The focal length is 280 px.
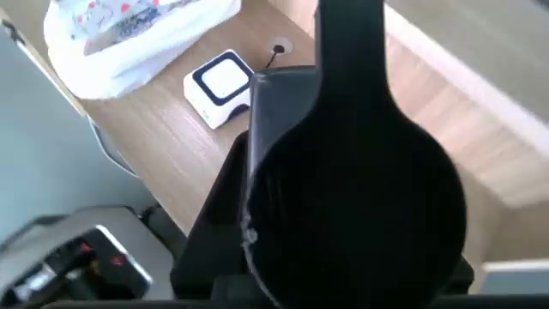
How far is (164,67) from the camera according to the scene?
1.795ft

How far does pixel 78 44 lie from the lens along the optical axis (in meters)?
0.434

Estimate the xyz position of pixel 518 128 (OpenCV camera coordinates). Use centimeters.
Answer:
(25.3, -2.6, 28.6)

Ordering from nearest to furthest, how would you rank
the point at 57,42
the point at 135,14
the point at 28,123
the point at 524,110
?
the point at 524,110
the point at 57,42
the point at 135,14
the point at 28,123

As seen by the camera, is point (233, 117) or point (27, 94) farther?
point (27, 94)

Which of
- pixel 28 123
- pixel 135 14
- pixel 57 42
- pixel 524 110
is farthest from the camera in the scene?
pixel 28 123

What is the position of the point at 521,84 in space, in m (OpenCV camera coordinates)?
(0.273, -0.076, 0.306)

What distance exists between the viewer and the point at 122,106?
0.497 metres

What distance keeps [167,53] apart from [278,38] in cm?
26.2

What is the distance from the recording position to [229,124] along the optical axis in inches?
20.72

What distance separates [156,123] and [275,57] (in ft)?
0.974

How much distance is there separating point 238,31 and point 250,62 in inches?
3.67

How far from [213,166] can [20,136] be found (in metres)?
1.132

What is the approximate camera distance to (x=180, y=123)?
507 mm

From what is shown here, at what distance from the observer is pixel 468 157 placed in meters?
0.505

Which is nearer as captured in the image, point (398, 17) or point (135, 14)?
point (398, 17)

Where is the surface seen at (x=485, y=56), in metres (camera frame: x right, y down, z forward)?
(0.241, -0.111, 0.315)

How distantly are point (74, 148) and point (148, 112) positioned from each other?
0.890 metres

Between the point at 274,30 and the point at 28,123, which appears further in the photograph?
the point at 28,123

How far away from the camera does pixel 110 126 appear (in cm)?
47.6

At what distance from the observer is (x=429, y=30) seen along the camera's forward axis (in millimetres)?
312

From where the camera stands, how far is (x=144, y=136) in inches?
18.95

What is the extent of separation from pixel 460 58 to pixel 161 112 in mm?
457
